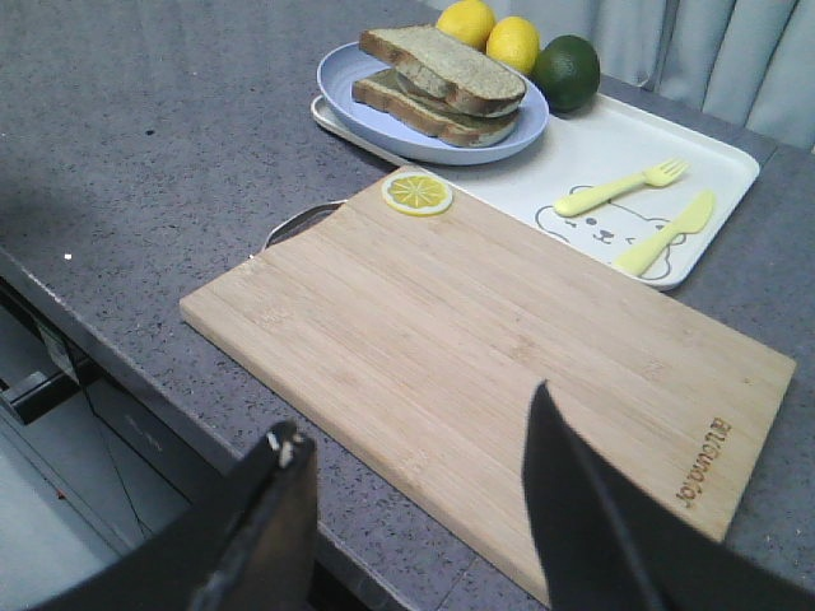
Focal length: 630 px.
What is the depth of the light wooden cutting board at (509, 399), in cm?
37.5
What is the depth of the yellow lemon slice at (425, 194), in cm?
51.3
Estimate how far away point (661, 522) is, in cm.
7.6
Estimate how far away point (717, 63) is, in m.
0.687
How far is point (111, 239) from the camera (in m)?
0.454
